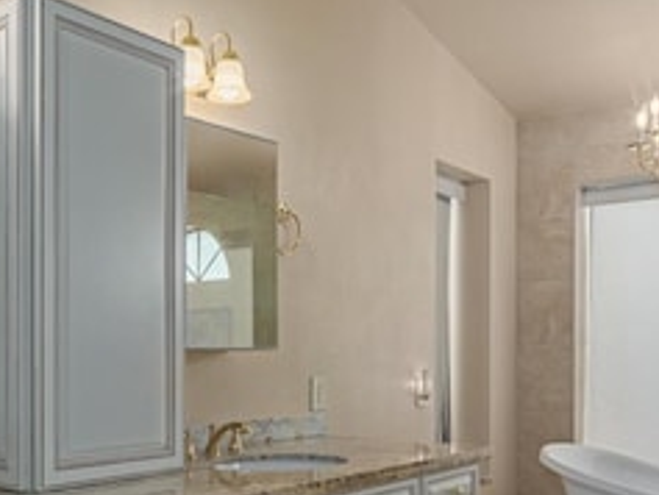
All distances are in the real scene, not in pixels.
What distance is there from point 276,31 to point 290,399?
4.22ft

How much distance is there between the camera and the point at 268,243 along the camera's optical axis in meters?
2.88

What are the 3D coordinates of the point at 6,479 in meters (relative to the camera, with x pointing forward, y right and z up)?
(1.78, -0.70, -0.50)

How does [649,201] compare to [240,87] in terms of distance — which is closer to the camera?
[240,87]

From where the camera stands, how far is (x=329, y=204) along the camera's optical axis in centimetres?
333

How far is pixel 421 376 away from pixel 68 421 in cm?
222

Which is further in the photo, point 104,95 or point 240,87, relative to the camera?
point 240,87

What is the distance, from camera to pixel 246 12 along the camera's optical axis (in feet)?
10.0

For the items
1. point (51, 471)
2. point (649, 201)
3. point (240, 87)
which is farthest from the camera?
point (649, 201)

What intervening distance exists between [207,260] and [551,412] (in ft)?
8.20

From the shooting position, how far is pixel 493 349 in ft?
14.5

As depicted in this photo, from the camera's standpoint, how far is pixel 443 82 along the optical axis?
13.6 ft

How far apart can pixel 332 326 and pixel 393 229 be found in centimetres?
61

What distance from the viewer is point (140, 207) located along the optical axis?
212cm

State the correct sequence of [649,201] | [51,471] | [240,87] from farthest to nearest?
[649,201] > [240,87] > [51,471]

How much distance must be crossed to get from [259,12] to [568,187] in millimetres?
2112

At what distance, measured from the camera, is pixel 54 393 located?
5.97ft

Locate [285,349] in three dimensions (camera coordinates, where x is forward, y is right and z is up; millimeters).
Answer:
(3053, -165, -361)

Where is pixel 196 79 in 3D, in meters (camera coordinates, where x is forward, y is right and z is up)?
(2.73, -0.42, 0.50)

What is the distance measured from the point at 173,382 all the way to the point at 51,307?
436 mm

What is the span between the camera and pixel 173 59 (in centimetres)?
228

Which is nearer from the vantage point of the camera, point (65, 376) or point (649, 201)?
point (65, 376)

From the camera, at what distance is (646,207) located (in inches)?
176
